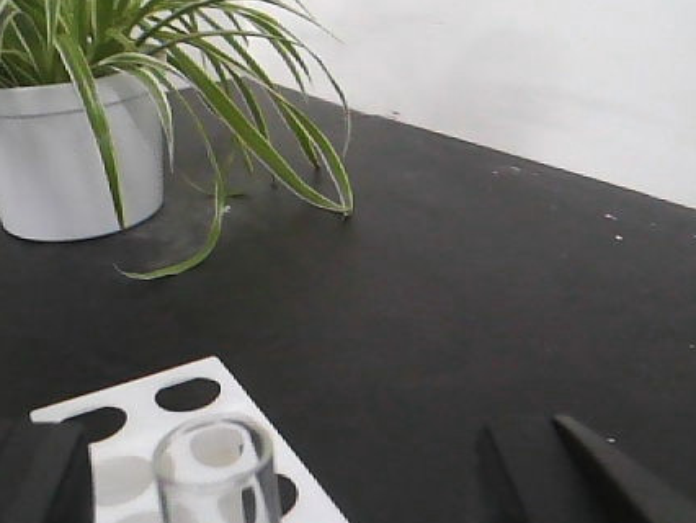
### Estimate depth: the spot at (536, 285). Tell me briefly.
It's about 0.539 metres away.

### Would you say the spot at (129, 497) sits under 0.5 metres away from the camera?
yep

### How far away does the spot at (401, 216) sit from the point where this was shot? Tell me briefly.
Close to 0.655 metres.

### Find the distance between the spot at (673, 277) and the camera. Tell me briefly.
It's roughly 0.541 metres from the lens.

